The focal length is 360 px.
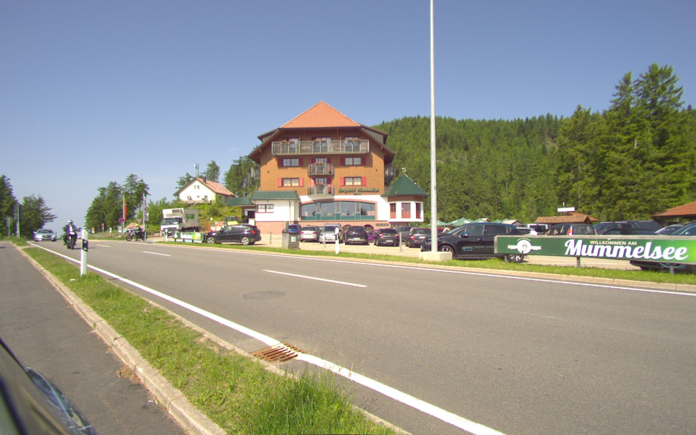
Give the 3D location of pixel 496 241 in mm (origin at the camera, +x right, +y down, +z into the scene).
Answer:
(4456, 704, 10506)

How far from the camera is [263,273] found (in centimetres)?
1073

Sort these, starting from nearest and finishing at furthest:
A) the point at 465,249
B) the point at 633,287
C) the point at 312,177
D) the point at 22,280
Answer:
the point at 633,287 < the point at 22,280 < the point at 465,249 < the point at 312,177

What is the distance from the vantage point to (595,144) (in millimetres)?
49865

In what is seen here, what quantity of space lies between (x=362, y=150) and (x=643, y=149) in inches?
1302

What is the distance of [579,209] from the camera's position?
50.6m

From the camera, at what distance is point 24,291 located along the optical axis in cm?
827

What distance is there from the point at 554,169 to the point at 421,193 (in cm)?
2212

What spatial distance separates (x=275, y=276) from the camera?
32.4 feet

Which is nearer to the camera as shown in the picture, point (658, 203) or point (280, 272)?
point (280, 272)

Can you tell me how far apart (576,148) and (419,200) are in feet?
76.8

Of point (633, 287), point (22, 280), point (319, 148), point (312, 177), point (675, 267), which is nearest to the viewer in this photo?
point (633, 287)

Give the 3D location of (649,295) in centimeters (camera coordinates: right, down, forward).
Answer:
(565, 142, 666)

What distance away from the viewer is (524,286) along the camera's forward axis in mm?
7879

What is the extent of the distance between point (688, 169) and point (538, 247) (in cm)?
4616

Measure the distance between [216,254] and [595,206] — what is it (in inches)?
2038

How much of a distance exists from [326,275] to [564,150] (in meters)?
56.5

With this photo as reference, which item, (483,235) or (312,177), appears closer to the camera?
(483,235)

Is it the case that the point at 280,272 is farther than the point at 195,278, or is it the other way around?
the point at 280,272

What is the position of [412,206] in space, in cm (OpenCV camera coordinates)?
(977, -137, 5054)

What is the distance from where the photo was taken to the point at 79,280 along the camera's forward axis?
26.9ft

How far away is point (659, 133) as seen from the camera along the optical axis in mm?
41865

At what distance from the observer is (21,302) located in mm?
6929
